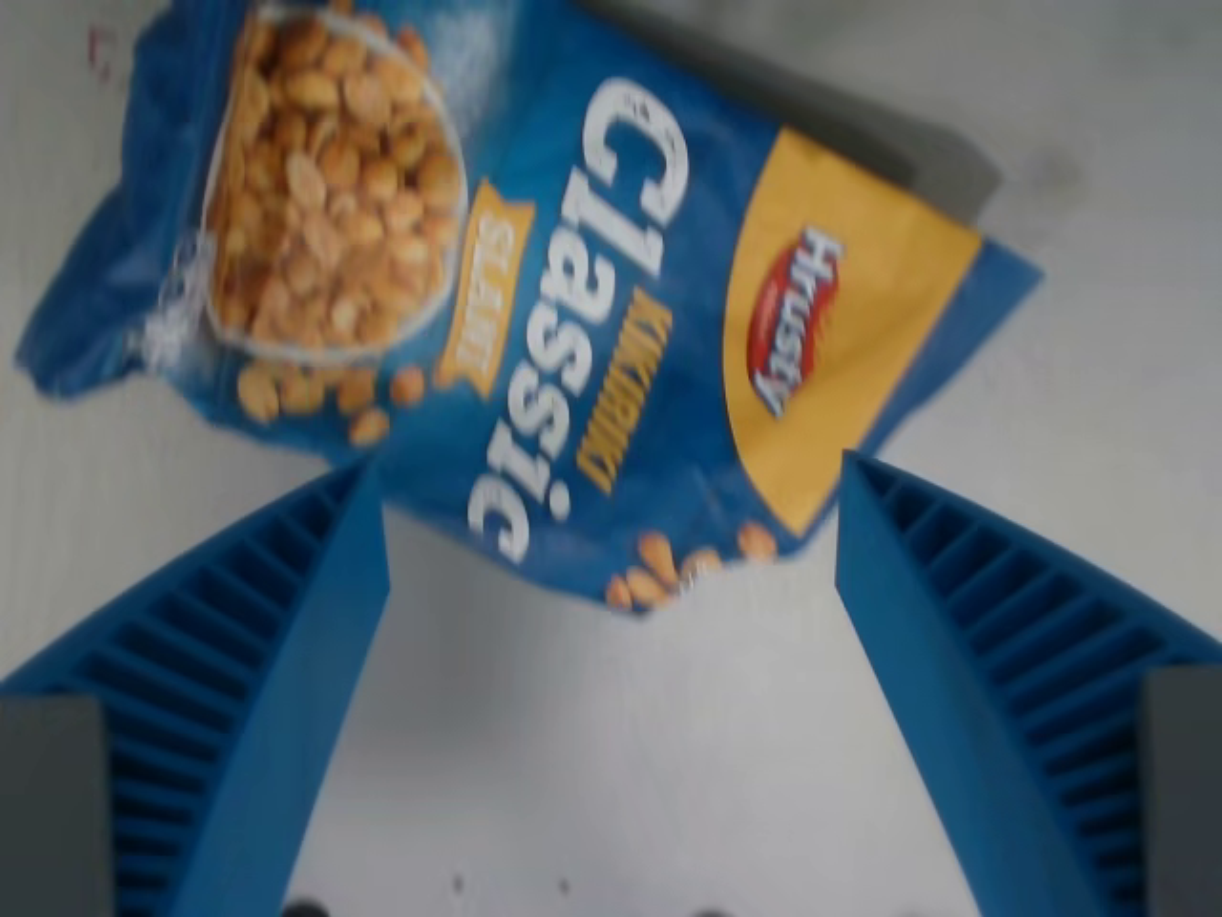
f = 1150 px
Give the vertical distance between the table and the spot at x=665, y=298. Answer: Around 2.0 cm.
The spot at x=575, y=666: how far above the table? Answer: Around 0.0 cm.
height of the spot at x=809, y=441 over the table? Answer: Around 3.4 cm.
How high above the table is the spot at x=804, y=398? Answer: Around 3.2 cm.
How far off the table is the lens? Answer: Around 31.2 cm.
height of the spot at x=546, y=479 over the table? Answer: Around 2.0 cm.
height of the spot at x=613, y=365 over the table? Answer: Around 1.8 cm.
